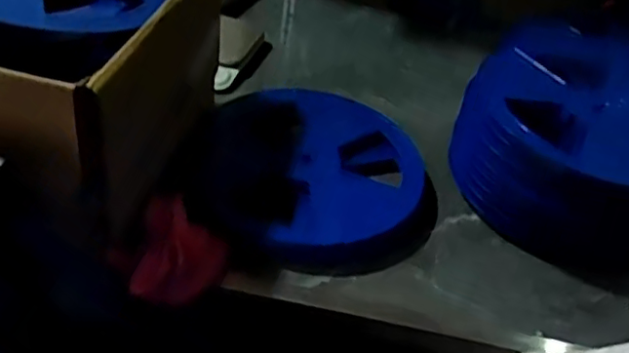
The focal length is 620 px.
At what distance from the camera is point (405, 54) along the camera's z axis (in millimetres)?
1311

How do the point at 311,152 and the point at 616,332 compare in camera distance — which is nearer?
the point at 616,332

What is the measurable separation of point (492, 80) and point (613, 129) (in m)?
0.22

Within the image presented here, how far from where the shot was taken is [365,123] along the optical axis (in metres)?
0.93

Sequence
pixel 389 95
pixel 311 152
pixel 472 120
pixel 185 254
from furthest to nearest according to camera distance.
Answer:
pixel 389 95 → pixel 311 152 → pixel 472 120 → pixel 185 254

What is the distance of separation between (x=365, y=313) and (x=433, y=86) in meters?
0.55

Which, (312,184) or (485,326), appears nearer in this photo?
(485,326)

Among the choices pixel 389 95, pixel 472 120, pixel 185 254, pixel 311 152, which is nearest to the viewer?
pixel 185 254

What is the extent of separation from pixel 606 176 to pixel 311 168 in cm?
37.0

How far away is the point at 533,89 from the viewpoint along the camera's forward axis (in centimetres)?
93.0

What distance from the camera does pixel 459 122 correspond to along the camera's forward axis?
78.8cm

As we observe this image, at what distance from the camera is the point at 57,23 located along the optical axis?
615 mm

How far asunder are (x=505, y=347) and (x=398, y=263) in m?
0.16

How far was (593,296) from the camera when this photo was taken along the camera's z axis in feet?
2.59

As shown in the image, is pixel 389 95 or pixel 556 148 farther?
pixel 389 95

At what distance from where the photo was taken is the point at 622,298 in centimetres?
79.3

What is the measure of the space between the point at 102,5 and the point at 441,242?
0.51 meters

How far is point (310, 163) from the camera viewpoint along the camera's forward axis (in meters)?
0.87

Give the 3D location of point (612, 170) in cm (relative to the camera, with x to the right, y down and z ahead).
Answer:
(34.9, -0.7, 73.0)

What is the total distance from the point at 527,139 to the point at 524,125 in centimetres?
2.3

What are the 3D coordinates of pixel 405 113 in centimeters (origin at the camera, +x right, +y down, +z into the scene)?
(16.0, -11.1, 109.6)

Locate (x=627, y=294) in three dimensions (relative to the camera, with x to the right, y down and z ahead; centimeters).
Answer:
(40.4, 15.3, 80.3)

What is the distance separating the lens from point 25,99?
538 millimetres
